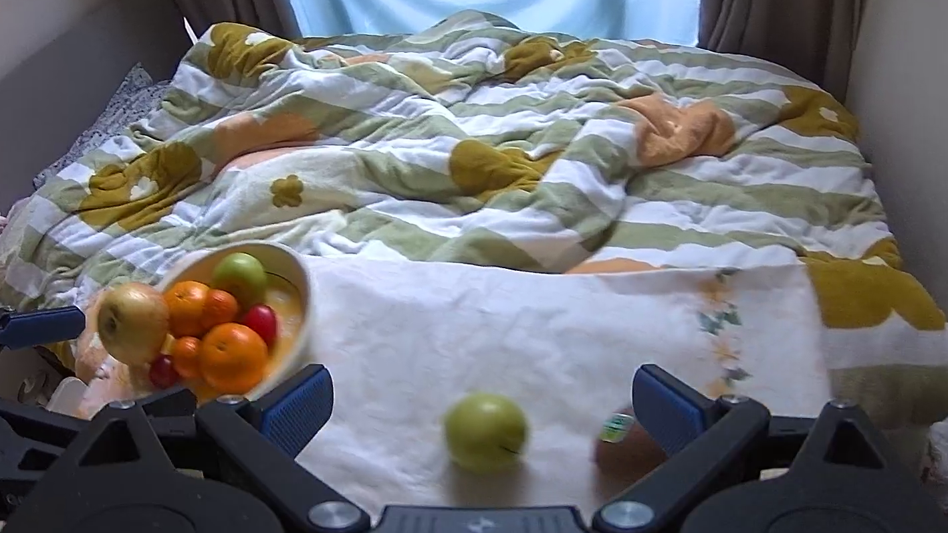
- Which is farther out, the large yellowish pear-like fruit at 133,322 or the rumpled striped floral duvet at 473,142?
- Between the large yellowish pear-like fruit at 133,322 and the rumpled striped floral duvet at 473,142, the greater distance from the camera belongs to the rumpled striped floral duvet.
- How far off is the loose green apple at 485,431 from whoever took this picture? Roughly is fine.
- The picture puts the loose green apple at 485,431 at a depth of 28 centimeters.
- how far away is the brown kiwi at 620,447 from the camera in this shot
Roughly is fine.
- Along the camera's viewing axis, the brown kiwi at 620,447 is 27 centimeters out.
